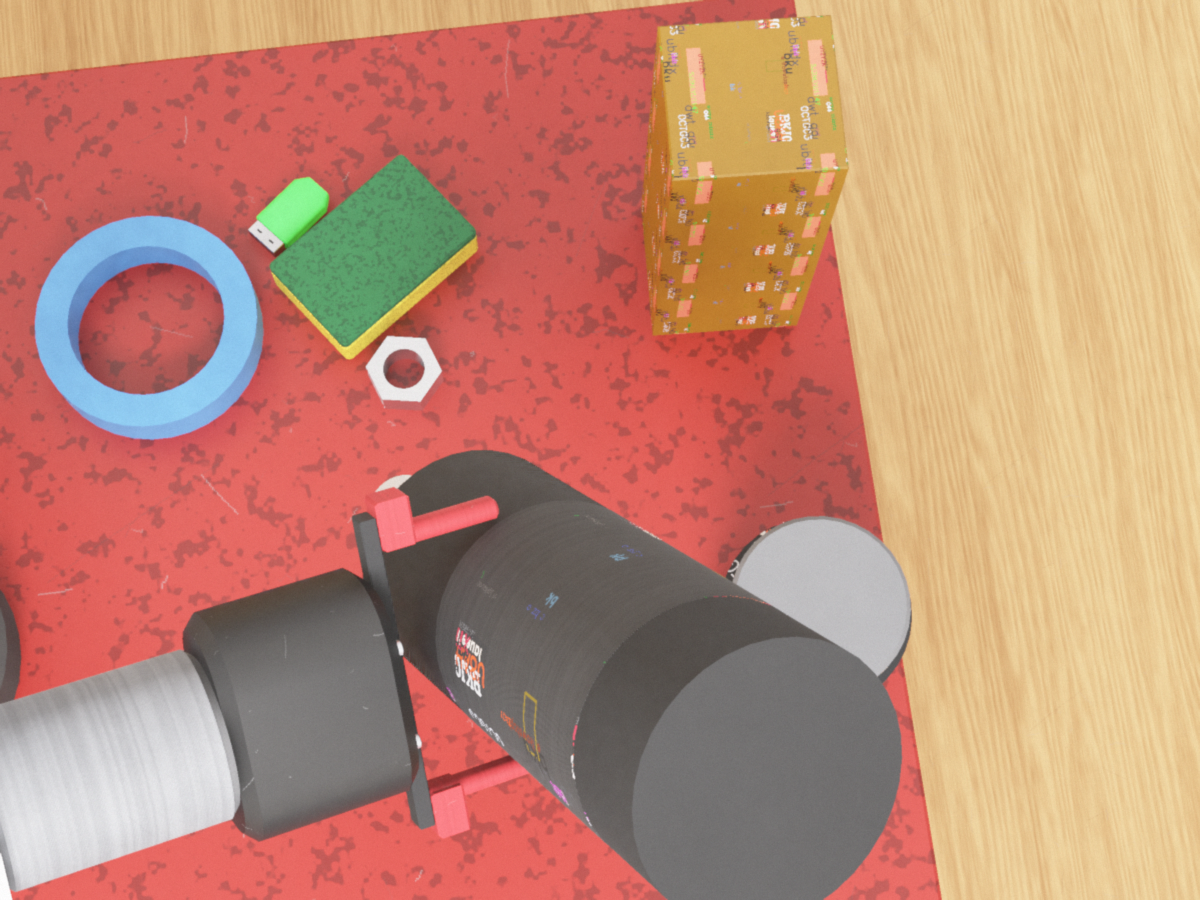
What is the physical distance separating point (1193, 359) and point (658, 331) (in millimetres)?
1098

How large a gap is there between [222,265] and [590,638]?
474 millimetres

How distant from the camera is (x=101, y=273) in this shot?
106.8 centimetres

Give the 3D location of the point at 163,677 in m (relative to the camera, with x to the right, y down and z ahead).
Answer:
(-0.139, 0.072, 0.687)

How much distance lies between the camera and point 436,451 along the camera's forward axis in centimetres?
106.0

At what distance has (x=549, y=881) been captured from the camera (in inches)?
39.68

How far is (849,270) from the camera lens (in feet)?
6.72

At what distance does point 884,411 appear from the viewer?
201.4 cm

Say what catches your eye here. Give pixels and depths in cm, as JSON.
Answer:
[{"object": "box", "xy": [740, 171], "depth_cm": 87.7}, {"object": "plug", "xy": [290, 215], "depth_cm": 107.8}]

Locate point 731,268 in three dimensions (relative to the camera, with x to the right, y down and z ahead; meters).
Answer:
(0.060, -0.083, 0.987)

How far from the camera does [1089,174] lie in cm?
207.8

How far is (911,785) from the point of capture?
102.2 centimetres

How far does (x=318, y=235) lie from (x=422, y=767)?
39.2 centimetres

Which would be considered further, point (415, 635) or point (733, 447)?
point (733, 447)

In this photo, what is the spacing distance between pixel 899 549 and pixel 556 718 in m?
1.37

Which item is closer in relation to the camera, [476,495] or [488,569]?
[488,569]

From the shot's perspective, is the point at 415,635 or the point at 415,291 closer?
the point at 415,635

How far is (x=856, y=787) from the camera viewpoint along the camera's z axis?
2.066 ft
